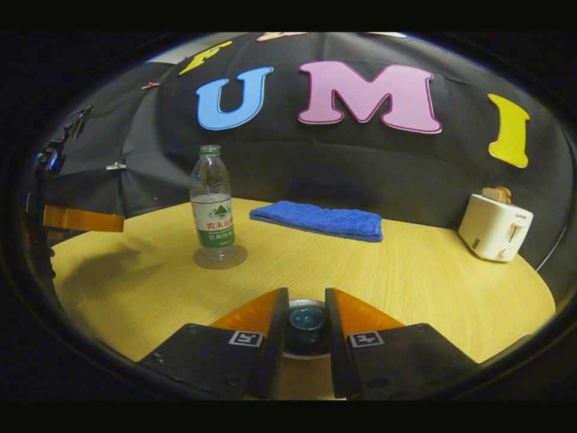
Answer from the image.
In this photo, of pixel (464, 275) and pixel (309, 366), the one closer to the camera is pixel (309, 366).
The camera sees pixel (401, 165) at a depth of 17.1 inches.
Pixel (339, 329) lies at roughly 3.1 inches from the camera.
